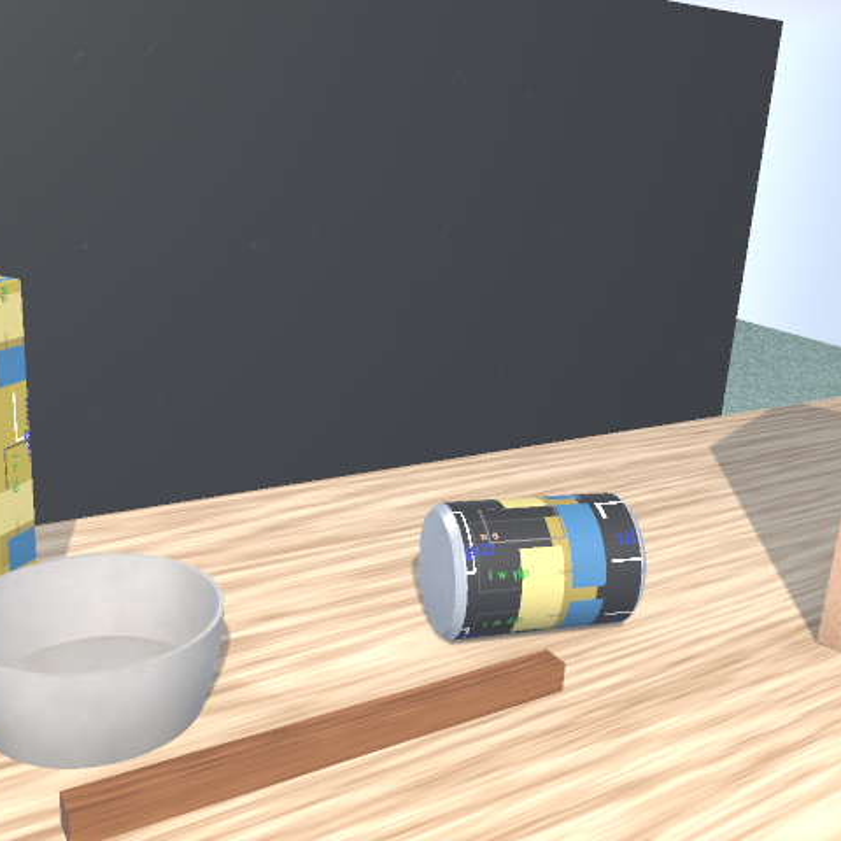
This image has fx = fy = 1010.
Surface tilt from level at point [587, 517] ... 25°
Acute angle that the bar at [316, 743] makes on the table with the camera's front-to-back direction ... 58°
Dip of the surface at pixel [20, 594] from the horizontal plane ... 83°
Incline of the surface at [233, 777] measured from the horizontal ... 90°
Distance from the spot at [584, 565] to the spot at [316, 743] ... 174 millimeters
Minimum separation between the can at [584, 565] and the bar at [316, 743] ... 22 millimeters
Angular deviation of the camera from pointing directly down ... 72°
